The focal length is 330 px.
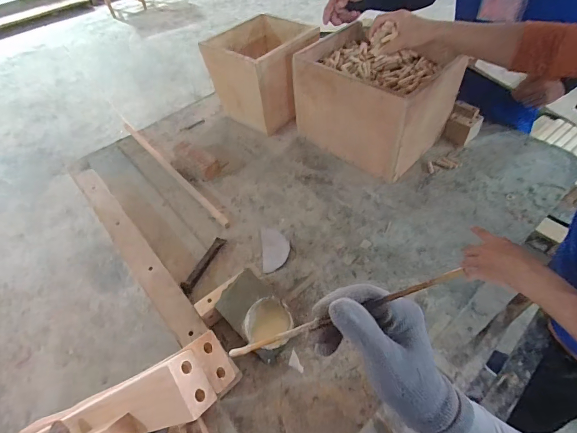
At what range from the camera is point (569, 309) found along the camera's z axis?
0.440m

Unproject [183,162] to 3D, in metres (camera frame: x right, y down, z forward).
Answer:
(-0.294, -0.150, 0.932)

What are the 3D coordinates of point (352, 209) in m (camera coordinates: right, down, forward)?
(0.153, -0.017, 0.797)

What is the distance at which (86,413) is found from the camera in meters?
0.324

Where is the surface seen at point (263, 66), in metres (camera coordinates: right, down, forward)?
(-0.062, -0.376, 0.840)

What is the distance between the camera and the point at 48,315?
159.1cm

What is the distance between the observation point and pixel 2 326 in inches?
61.73

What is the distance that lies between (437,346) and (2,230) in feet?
7.870

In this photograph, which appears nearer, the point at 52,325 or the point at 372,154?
the point at 372,154

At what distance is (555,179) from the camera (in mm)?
786

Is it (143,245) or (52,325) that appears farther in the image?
(52,325)

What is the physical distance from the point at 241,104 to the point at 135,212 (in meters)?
0.431

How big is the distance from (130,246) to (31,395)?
117.0 centimetres

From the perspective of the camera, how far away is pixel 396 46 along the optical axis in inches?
26.06

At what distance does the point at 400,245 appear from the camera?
724mm

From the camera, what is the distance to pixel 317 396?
0.547 metres

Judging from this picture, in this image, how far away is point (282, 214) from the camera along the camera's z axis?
0.807m

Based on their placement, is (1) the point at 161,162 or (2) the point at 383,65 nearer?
(2) the point at 383,65

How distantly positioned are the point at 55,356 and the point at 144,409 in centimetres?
154.3

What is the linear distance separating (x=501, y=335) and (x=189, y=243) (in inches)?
38.78

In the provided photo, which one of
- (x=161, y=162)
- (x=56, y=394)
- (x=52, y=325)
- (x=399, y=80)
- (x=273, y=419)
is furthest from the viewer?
(x=52, y=325)

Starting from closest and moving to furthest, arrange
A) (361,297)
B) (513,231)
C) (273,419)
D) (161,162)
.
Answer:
1. (361,297)
2. (273,419)
3. (513,231)
4. (161,162)

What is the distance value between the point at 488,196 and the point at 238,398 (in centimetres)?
69.8
